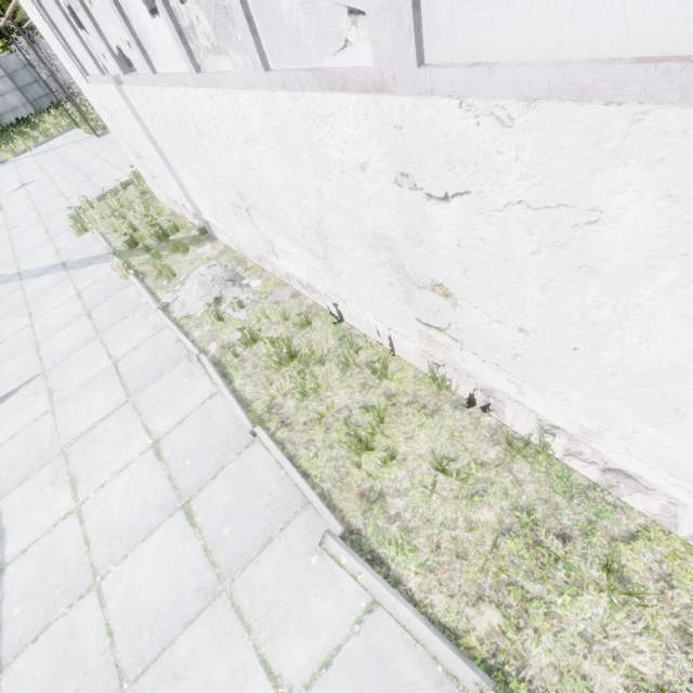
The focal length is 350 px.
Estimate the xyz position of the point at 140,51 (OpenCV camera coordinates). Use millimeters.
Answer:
(-2361, -3378, 3967)

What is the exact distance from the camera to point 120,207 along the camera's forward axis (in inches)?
363

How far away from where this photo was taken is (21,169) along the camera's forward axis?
55.4 feet

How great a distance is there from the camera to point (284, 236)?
4.35m

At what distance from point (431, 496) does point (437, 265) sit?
2003 millimetres

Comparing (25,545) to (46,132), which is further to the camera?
(46,132)

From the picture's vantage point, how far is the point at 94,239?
8867mm

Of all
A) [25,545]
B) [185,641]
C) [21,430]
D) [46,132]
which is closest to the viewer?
[185,641]

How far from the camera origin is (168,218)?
8523 mm

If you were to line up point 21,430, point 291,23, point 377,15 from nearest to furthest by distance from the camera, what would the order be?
point 377,15, point 21,430, point 291,23

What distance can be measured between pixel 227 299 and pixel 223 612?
422cm

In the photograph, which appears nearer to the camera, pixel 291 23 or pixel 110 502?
pixel 110 502

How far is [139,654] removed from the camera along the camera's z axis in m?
2.92

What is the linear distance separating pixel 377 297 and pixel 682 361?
2370mm

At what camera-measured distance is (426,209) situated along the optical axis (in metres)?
2.22

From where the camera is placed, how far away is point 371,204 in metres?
2.60

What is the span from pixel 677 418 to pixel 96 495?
17.4ft

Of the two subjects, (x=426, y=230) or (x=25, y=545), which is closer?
(x=426, y=230)

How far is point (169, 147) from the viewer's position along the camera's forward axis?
5477mm

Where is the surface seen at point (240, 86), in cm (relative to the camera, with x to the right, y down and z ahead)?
(-89, -219, 292)

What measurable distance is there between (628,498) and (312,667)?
2.71 m

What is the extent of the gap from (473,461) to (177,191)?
7.38 metres

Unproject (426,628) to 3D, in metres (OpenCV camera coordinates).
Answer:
(0.56, 1.99, 2.44)
